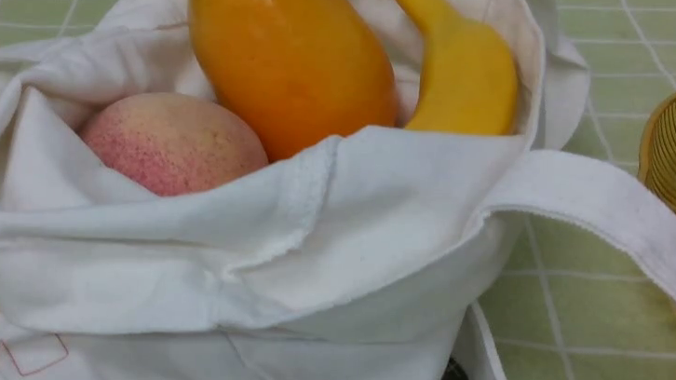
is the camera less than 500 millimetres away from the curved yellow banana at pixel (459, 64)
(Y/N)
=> Y
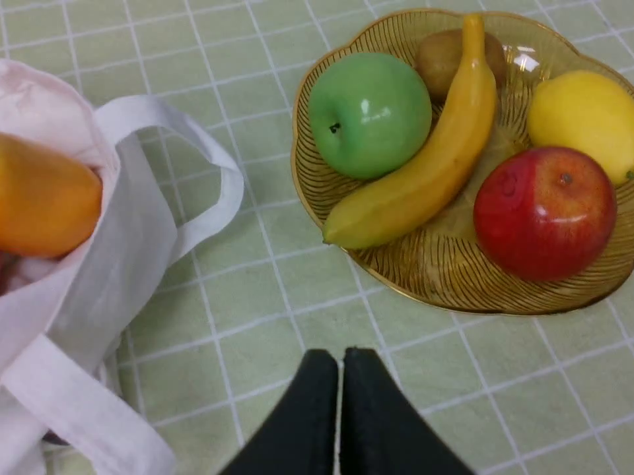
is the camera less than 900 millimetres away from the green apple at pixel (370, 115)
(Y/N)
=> Y
